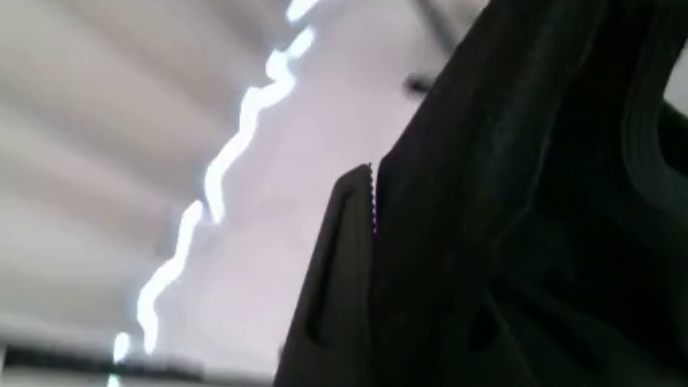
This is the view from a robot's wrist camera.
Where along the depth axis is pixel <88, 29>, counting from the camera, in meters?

Close to 1.118m.

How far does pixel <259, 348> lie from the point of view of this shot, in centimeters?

125.4cm, roughly.

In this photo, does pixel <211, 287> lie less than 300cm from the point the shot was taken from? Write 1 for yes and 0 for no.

1

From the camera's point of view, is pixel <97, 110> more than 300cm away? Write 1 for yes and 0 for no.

0

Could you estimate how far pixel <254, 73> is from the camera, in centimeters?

Depth: 151.2cm.

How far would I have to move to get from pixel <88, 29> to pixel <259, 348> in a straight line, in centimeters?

Best guess: 81.6cm.

